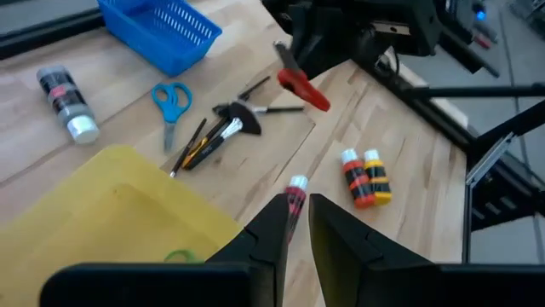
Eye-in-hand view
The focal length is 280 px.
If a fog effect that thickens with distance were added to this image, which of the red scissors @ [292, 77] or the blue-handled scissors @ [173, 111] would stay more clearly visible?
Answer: the red scissors
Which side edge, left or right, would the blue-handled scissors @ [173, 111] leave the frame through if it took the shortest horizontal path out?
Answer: left
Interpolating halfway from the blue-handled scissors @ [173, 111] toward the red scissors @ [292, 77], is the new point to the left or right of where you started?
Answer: right
